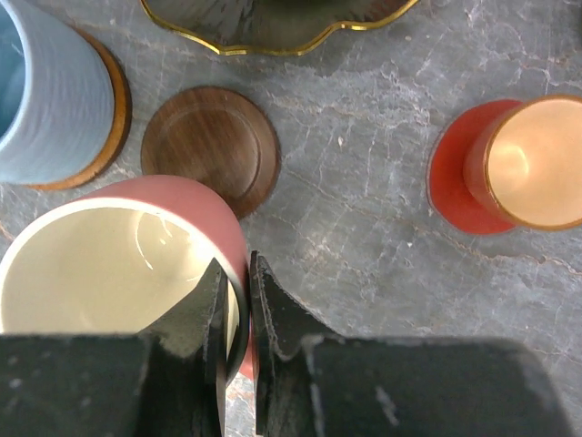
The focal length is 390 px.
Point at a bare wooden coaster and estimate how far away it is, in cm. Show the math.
Pixel: (210, 146)
Endpoints: (154, 115), (279, 175)
Span in pixels = sqrt((279 - 154)^2 + (175 - 115)^2) = 139 px
Physical span ≈ 8.9 cm
Distance from the camera = focal length * physical span / span in pixels = 390 * 8.9 / 139 = 25.0 cm
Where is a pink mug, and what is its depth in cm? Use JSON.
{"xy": [125, 264], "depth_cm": 18.3}
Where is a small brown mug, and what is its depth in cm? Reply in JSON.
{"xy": [556, 164], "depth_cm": 20.1}
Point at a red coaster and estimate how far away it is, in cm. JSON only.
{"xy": [452, 192], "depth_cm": 24.5}
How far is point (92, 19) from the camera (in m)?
0.259
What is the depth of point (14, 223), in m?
0.276
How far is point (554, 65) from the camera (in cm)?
23.5
